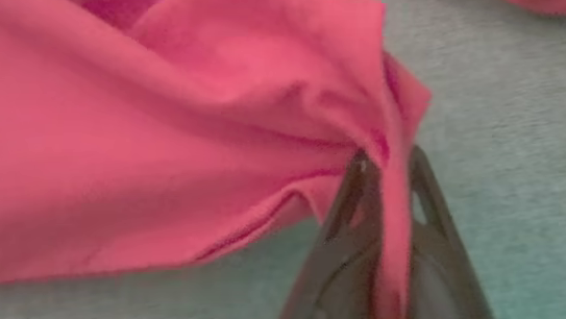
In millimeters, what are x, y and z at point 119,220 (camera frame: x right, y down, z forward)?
(-40, 15, 139)

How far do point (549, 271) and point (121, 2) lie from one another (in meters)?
0.145

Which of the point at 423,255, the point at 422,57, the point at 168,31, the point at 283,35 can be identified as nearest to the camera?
the point at 423,255

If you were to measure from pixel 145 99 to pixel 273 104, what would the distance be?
40 mm

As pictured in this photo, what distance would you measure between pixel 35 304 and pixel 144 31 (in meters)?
0.077

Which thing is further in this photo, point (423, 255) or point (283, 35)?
point (283, 35)

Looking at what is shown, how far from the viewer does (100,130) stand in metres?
0.143

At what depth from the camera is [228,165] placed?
126 millimetres

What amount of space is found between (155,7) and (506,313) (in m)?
0.118

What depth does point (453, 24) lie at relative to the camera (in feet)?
0.538

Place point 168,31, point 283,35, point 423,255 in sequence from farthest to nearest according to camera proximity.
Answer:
1. point 168,31
2. point 283,35
3. point 423,255

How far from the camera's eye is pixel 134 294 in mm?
146

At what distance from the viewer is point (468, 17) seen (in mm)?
164

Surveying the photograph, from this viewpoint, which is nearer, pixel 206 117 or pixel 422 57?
pixel 206 117

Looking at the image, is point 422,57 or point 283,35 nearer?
point 283,35

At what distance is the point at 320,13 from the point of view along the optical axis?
0.108 meters

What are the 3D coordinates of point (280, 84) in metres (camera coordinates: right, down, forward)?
(0.000, -0.016, 0.113)

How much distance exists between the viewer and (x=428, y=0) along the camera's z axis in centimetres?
17.1

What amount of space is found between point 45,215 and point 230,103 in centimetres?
5.7

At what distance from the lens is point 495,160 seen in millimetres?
140

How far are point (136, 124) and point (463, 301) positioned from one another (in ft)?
0.326

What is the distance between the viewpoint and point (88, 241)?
5.65 inches

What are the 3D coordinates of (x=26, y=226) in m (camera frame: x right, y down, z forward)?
(-0.063, 0.016, 0.144)
